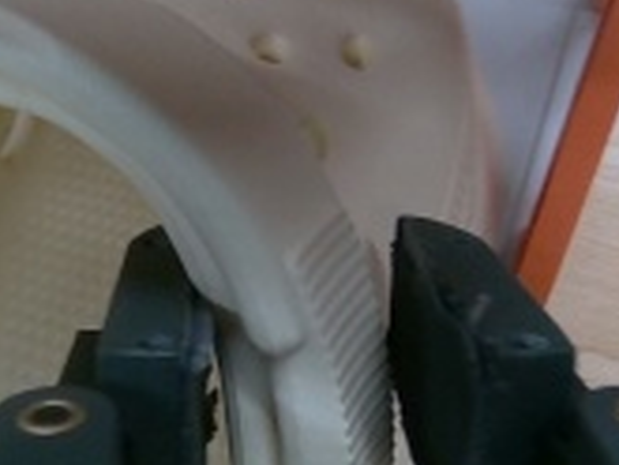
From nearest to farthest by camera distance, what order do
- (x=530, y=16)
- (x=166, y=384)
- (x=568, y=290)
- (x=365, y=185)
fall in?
(x=166, y=384) < (x=365, y=185) < (x=568, y=290) < (x=530, y=16)

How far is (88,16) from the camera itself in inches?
3.33

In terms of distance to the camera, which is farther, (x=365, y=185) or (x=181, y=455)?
(x=365, y=185)

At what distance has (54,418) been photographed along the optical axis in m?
0.071

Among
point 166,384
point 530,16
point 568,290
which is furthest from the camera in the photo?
point 530,16

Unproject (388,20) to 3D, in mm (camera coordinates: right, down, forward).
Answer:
(15, -41, 161)

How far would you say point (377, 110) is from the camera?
14.9 centimetres

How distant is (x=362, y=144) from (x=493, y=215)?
0.202ft

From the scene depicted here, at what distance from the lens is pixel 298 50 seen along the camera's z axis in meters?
0.158

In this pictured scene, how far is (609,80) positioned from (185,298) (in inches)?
3.77

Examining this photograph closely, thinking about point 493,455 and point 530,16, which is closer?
point 493,455

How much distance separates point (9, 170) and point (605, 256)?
0.449ft

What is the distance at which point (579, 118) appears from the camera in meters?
0.150

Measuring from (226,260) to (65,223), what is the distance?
0.095 meters

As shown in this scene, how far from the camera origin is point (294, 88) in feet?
0.496

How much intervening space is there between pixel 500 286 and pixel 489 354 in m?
0.013

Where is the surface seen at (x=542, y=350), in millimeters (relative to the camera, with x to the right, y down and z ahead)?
(21, 11, 76)

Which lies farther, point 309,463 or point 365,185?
point 365,185

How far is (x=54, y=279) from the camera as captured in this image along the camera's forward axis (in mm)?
168

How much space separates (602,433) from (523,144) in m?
0.142

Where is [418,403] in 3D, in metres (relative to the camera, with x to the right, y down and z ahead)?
(0.012, 0.018, 0.089)

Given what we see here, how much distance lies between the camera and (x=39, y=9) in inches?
3.23

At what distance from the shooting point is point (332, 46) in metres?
0.158
